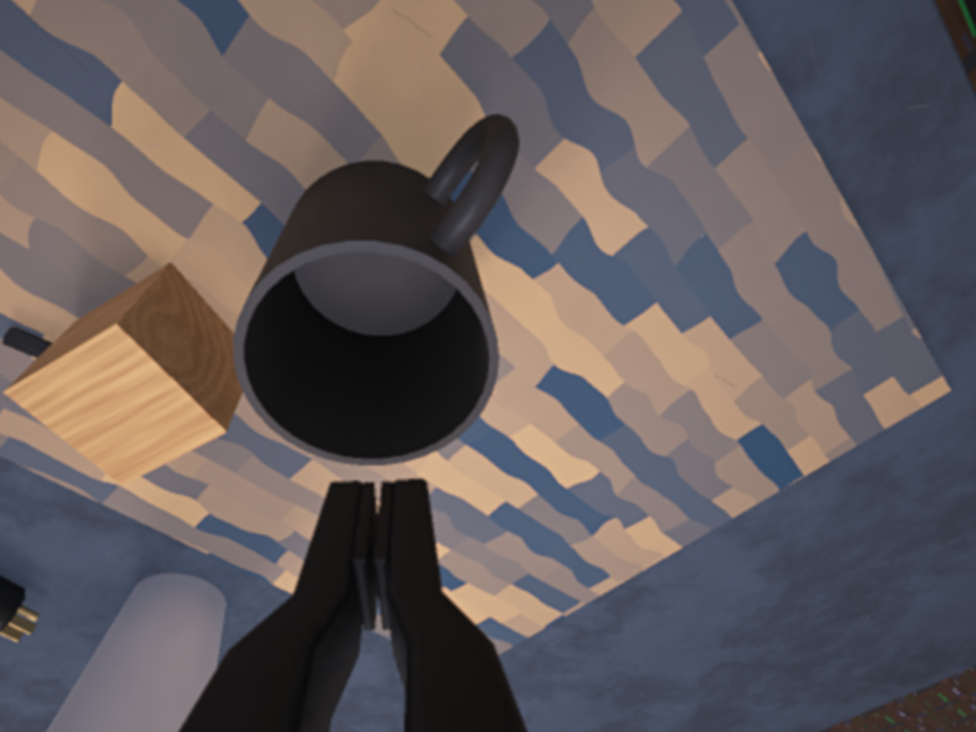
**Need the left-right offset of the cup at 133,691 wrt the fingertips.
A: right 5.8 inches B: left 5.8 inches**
B

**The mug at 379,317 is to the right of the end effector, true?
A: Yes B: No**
B

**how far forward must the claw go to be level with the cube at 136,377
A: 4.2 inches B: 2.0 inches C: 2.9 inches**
A

